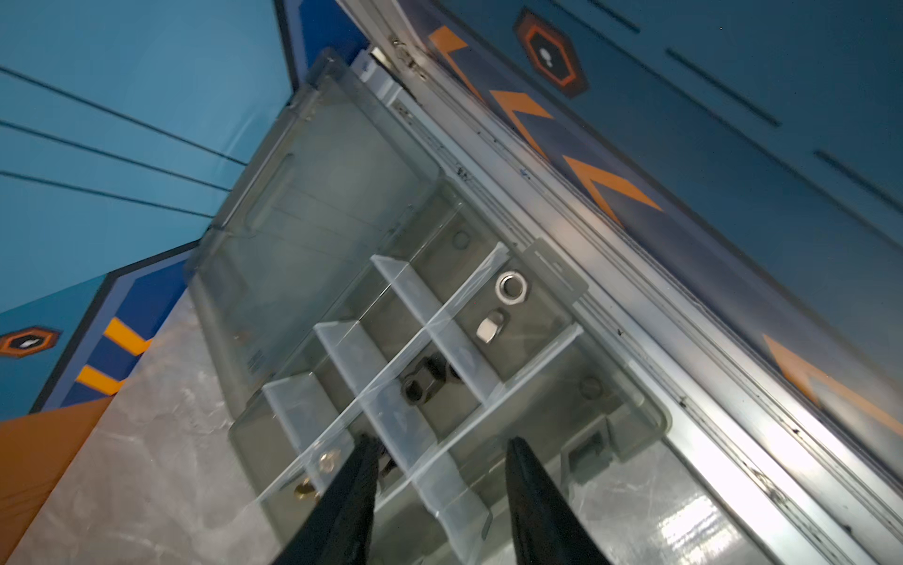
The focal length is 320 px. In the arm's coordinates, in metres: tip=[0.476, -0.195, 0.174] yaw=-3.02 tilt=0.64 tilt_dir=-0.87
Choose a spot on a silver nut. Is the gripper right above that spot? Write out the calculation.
Silver nut: at (509, 283)
Going straight down, the gripper lands at: (518, 356)
Error right in the image ≈ -0.006 m
Error up in the image ≈ 0.053 m
Image right, in the arm's axes = (cos(yaw), sin(yaw)) = (cos(-3.02), sin(-3.02)) = (-0.993, -0.121)
Image up, in the arm's axes = (-sin(yaw), cos(yaw)) = (0.121, -0.993)
Move = error right × image right + error up × image up = -0.006 × (-0.993, -0.121) + 0.053 × (0.121, -0.993) = (0.012, -0.052) m
Target = tip + move = (0.476, -0.195) + (0.012, -0.052) = (0.488, -0.247) m
Length of the move = √(0.012² + (-0.052)²) = 0.053 m
Lined up (within 0.02 m)? 0.053 ≥ 0.02, so no
